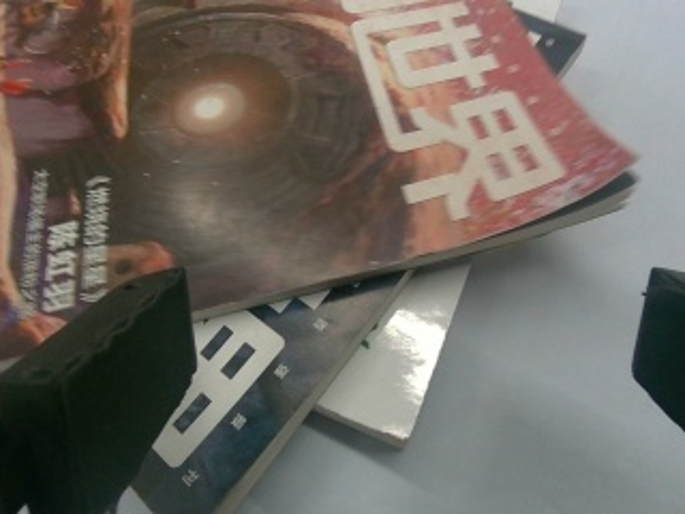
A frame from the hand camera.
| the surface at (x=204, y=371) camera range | 0.111 metres |
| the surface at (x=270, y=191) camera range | 0.130 metres |
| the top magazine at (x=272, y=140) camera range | 0.138 metres |
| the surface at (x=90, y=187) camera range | 0.137 metres |
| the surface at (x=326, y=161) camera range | 0.132 metres |
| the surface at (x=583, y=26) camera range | 0.188 metres |
